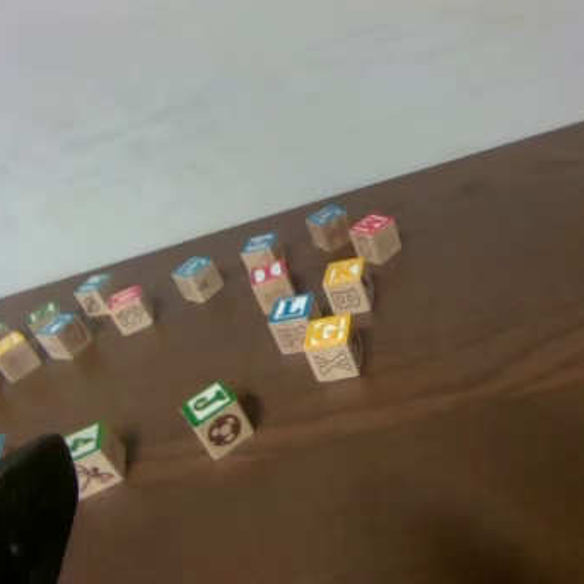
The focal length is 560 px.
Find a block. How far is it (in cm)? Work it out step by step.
Pixel: (212, 410)
Edge pixels: (201, 393), (235, 446)
Size in the image = √((235 − 201)² + (446 − 393)²) = 63 px
Physical size ≈ 3.9 cm
Distance = focal length × physical size / size in the image = 560 × 3.9 / 63 = 34.7 cm
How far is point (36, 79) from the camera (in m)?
0.548
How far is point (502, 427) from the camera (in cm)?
29.2
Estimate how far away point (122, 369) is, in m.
0.453
